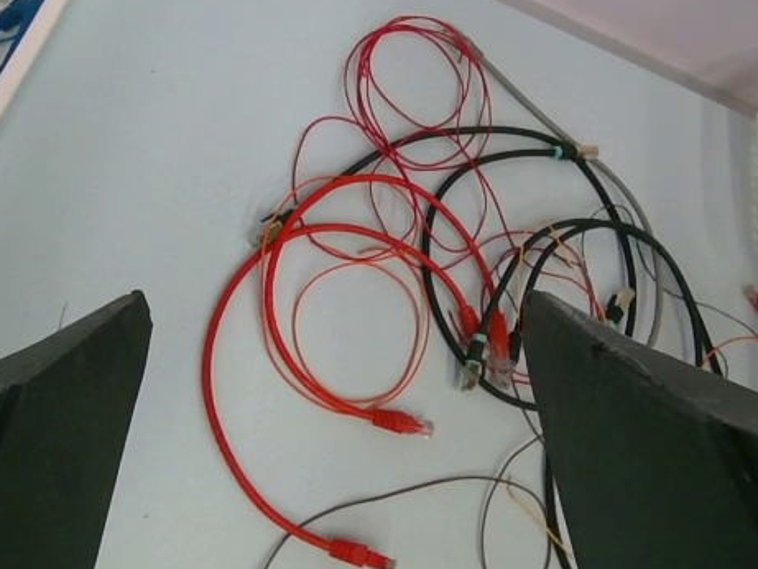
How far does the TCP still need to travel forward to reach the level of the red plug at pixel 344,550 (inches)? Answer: Approximately 0.8 in.
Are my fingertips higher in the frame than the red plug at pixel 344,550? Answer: Yes.
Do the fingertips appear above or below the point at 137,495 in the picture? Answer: Above.
